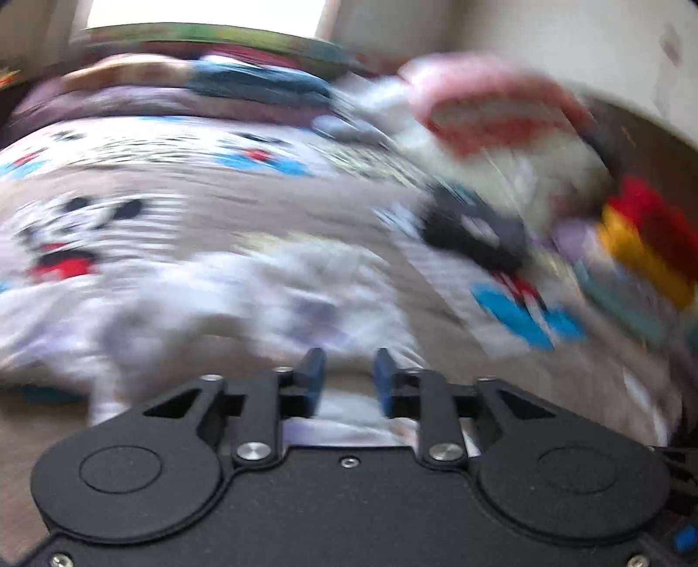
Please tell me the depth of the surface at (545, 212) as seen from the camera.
about 68.4 centimeters

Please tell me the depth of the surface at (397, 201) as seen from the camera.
about 61.0 centimeters

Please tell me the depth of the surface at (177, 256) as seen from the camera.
about 30.0 centimeters

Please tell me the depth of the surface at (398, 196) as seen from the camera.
about 63.9 centimeters

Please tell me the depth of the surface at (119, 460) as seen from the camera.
about 4.6 centimeters

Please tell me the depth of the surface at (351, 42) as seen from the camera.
about 136.3 centimeters

